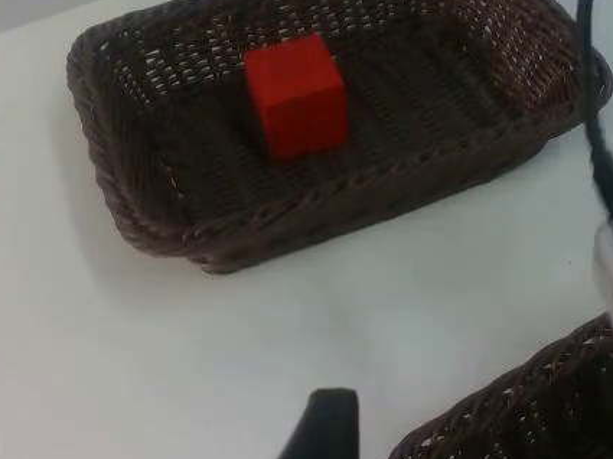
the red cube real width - 53 millimetres
